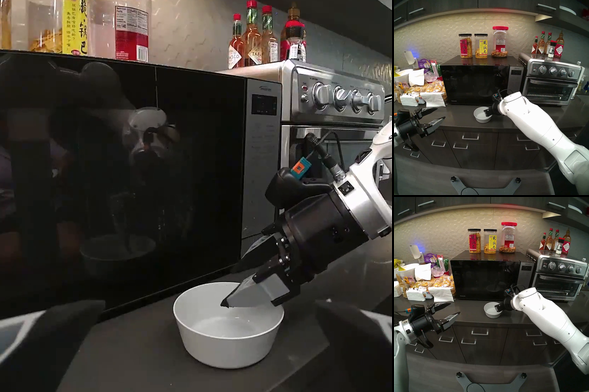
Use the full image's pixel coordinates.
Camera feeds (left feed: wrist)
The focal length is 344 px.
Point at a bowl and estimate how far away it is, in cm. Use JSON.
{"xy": [223, 339], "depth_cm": 32.1}
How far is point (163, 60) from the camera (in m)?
0.841
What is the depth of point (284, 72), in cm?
57.6
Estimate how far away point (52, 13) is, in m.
0.511
